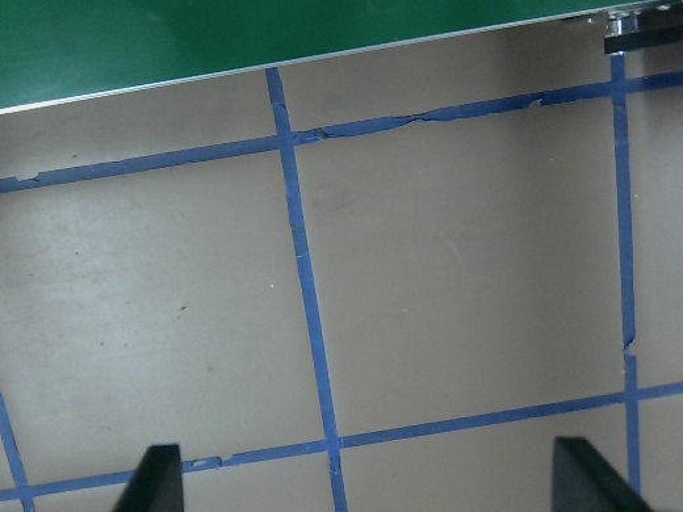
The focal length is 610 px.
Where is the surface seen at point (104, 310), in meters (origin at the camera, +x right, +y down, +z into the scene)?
(-0.175, 0.040, 0.446)

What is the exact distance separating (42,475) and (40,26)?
1.115 ft

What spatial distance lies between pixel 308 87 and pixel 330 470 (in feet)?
0.973

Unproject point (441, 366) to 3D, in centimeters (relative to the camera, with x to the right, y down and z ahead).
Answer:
(7.7, 8.5, 47.6)

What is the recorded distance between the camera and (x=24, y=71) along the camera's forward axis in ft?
1.087

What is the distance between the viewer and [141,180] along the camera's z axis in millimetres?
424

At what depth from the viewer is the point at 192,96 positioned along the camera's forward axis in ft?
1.354

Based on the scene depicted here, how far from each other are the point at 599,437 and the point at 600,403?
30 mm

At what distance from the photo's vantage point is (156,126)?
416mm

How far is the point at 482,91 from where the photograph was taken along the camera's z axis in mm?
427

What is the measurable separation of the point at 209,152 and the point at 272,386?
18.3 centimetres

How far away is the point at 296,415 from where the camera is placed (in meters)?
0.477

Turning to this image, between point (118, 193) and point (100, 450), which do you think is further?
point (100, 450)

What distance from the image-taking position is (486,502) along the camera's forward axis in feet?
1.668

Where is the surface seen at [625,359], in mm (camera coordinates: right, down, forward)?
(220, 80, 485)

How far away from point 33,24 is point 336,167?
208mm

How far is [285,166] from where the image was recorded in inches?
16.91

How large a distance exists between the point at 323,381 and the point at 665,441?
281 millimetres

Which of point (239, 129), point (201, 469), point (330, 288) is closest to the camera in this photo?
point (239, 129)

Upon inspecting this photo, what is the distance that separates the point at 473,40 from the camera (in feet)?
1.371

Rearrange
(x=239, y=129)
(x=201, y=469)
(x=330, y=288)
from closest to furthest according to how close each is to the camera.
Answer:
(x=239, y=129) < (x=330, y=288) < (x=201, y=469)

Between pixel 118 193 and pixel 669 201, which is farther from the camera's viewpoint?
pixel 669 201
